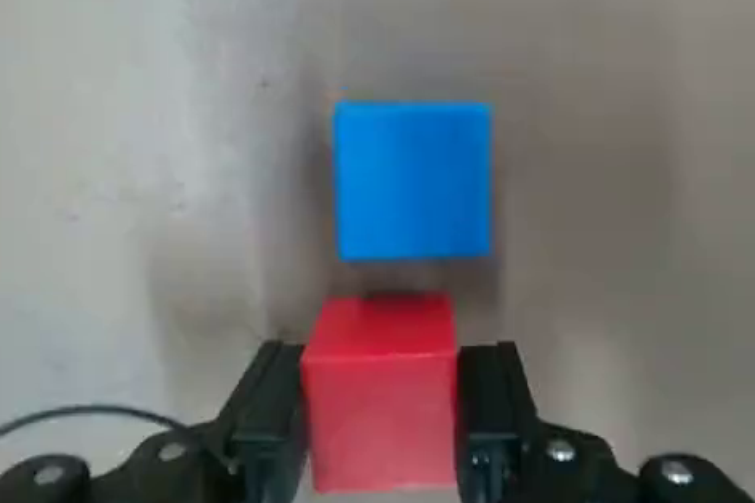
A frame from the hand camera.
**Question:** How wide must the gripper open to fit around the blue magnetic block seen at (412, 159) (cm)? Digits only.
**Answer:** 3.5

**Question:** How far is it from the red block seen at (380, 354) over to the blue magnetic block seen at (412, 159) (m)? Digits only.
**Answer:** 0.043

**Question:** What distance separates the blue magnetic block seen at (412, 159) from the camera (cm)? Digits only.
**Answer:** 14.0

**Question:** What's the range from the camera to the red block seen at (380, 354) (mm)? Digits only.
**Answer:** 127

